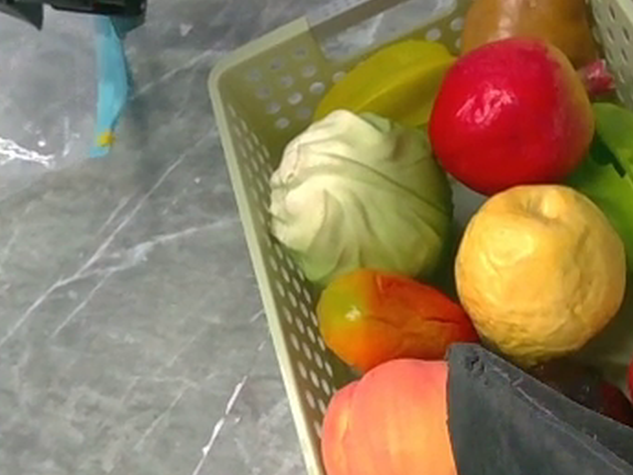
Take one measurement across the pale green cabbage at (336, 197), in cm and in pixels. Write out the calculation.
True span ≈ 8.8 cm
Endpoints: (270, 197), (450, 197)
Span in pixels = 450 − 270 = 180 px
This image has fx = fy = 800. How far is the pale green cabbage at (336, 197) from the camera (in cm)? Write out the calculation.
Depth = focal length × true span ÷ span in pixels = 800 × 8.8 ÷ 180 = 39.1 cm
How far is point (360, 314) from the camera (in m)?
0.329
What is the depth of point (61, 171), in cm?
59.0
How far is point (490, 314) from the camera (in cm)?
34.5
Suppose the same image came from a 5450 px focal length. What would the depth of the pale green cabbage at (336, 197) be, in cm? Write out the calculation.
Depth = focal length × true span ÷ span in pixels = 5450 × 8.8 ÷ 180 = 266.4 cm
